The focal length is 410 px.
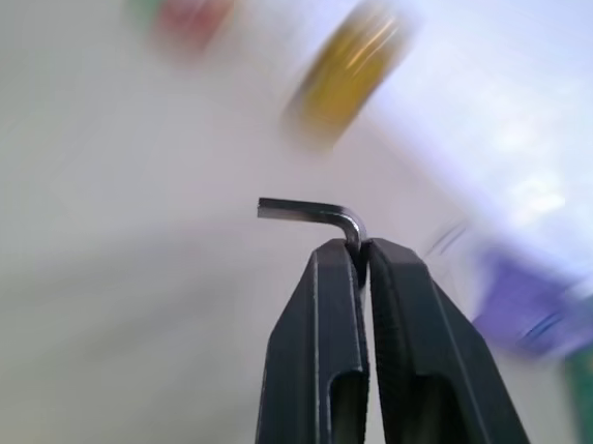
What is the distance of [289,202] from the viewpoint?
104mm

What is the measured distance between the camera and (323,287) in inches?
2.89

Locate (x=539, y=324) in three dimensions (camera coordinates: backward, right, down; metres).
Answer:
(-0.317, 0.192, 0.081)

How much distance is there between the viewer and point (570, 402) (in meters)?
0.337

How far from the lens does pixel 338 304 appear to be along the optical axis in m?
0.069

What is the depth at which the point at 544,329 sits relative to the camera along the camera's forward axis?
1.045ft

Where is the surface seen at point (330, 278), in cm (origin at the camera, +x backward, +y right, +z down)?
(-7.5, 0.6, 1.0)

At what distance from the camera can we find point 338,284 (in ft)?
0.242

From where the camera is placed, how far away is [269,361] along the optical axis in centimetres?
6.3

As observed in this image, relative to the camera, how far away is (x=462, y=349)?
6.3cm

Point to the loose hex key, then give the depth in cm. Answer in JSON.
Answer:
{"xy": [316, 212], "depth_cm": 10.2}
